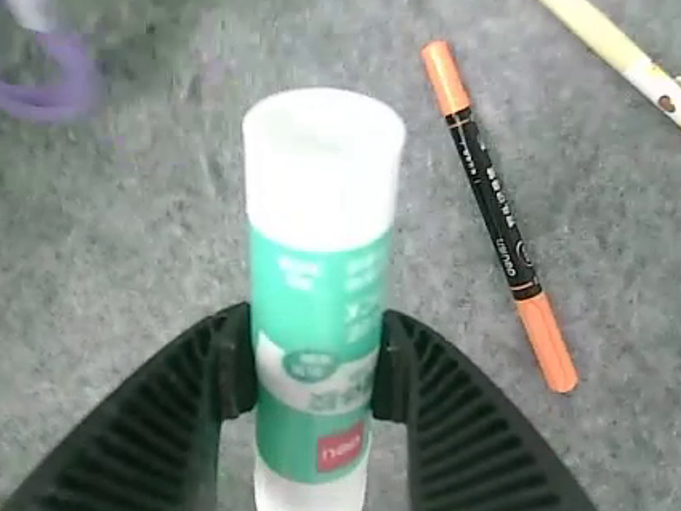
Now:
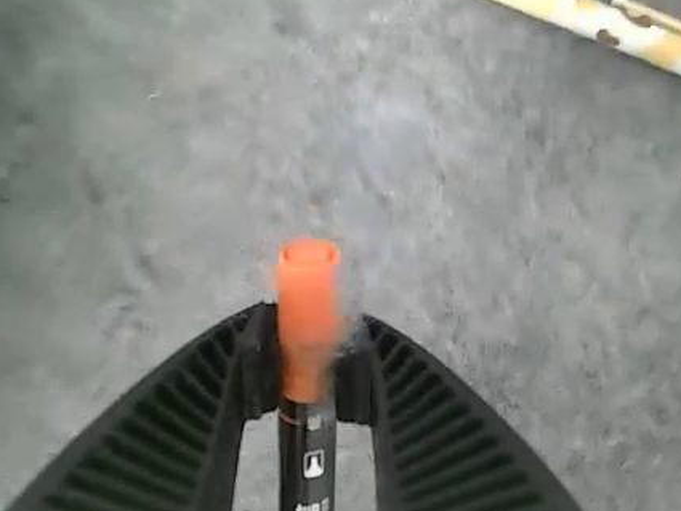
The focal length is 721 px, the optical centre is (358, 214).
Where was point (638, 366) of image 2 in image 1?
[609, 397]
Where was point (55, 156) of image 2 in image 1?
[173, 45]
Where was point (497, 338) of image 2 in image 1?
[499, 335]
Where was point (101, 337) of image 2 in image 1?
[150, 224]
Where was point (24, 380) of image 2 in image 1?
[59, 243]
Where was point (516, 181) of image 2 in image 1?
[558, 201]
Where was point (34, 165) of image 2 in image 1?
[151, 47]
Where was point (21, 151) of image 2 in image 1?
[145, 30]
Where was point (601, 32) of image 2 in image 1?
[663, 98]
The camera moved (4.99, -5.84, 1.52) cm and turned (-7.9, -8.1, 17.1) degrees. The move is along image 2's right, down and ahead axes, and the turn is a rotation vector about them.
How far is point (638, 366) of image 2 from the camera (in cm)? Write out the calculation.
Same point in image 1: (609, 397)
Lens distortion: small
Corrected for the turn = (609, 397) rotated by (7.9, 8.1, -17.1) degrees = (754, 203)
Disparity in y = 203 - 366 = -163 px
Pixels from centre = 203 - 214 = -11 px
Depth = (focal length × move down - pixels from centre × move ahead) / disparity = (721 × (-5.84) - (-11) × 1.52) / (-163) = (-4210.64 - (-16.72)) / (-163) = -4193.92 / (-163) = 25.7 cm
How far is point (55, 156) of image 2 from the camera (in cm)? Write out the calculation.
Same point in image 1: (173, 45)
Lens distortion: small
Corrected for the turn = (173, 45) rotated by (7.9, 8.1, -17.1) degrees = (216, -7)
Disparity in y = -7 - 156 = -163 px
Pixels from centre = -7 - 214 = -221 px
Depth = (focal length × move down - pixels from centre × move ahead) / disparity = (721 × (-5.84) - (-221) × 1.52) / (-163) = (-4210.64 - (-335.92)) / (-163) = -3874.72 / (-163) = 23.8 cm
